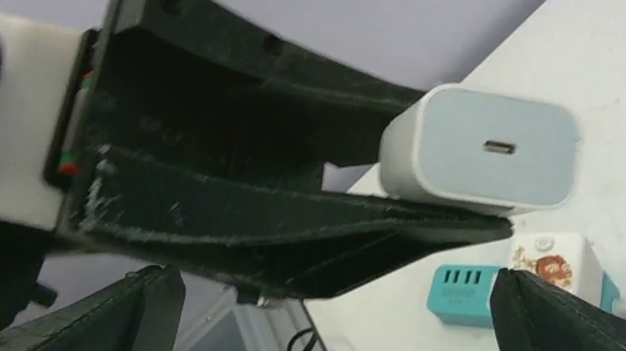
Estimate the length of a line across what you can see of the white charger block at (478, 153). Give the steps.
True size ≈ 2.8 cm
Edge pixels: (470, 209), (488, 93)
Apparent size = √((488 - 470)² + (209 - 93)²) = 117 px
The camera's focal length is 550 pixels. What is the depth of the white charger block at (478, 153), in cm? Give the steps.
Distance = focal length × true size / apparent size = 550 × 2.8 / 117 = 13.2 cm
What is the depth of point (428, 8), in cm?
64.5
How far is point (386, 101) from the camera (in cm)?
16.9
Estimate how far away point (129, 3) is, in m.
0.150
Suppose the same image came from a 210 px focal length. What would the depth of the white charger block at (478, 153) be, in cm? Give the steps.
Distance = focal length × true size / apparent size = 210 × 2.8 / 117 = 5.0 cm
